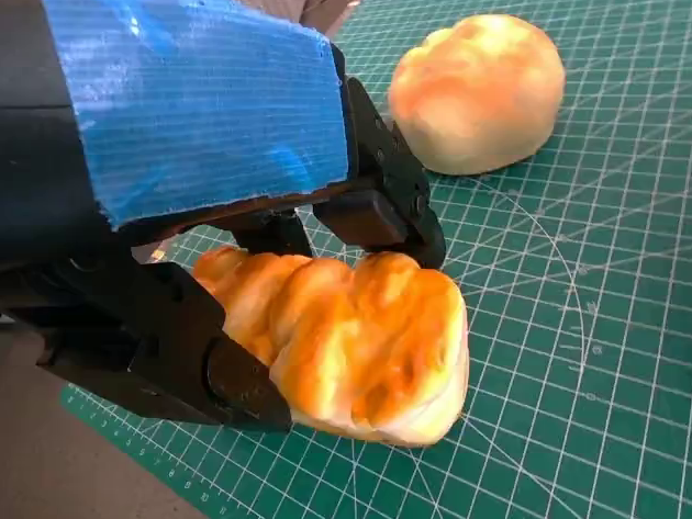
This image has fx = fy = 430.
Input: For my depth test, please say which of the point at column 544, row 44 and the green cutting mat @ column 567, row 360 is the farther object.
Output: It's the point at column 544, row 44.
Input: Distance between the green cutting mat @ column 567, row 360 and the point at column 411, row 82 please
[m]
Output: My estimate is 0.13 m.
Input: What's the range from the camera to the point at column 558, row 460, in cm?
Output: 13 cm, roughly.
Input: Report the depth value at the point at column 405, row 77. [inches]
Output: Looks like 8 in.
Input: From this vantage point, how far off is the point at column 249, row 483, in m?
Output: Approximately 0.15 m.
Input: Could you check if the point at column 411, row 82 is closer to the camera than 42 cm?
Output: Yes.
